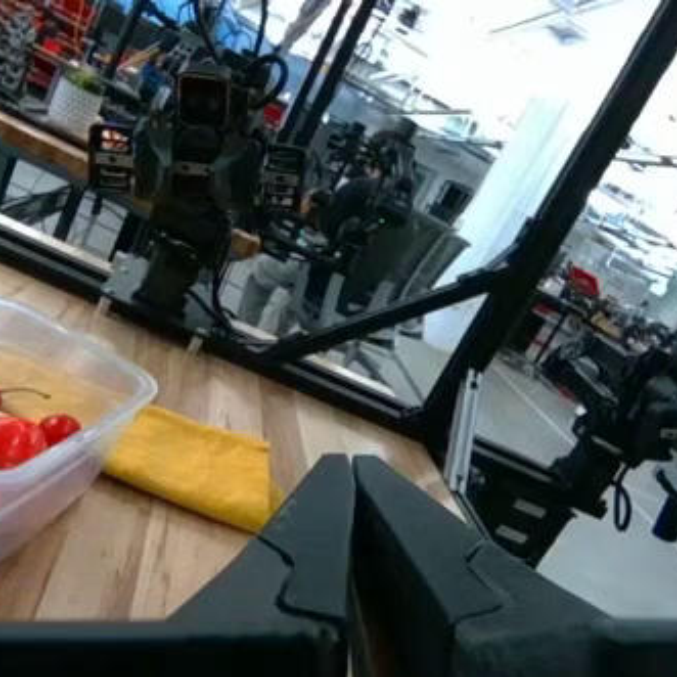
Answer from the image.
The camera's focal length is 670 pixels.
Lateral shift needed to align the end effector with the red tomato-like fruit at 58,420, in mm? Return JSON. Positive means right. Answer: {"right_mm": -156}
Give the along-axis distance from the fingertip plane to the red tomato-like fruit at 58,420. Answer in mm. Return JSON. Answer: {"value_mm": 266}
